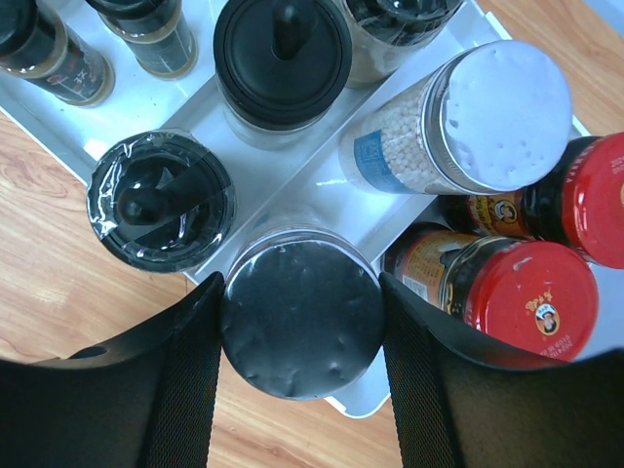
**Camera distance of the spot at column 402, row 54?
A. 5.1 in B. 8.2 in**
B

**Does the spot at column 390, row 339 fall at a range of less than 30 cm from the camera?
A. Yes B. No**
A

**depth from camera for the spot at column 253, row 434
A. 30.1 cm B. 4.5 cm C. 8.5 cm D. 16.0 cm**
A

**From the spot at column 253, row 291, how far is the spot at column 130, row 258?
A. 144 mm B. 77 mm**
B

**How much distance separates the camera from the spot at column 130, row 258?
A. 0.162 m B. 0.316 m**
A

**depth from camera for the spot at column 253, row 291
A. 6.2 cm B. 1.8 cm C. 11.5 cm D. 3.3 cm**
C

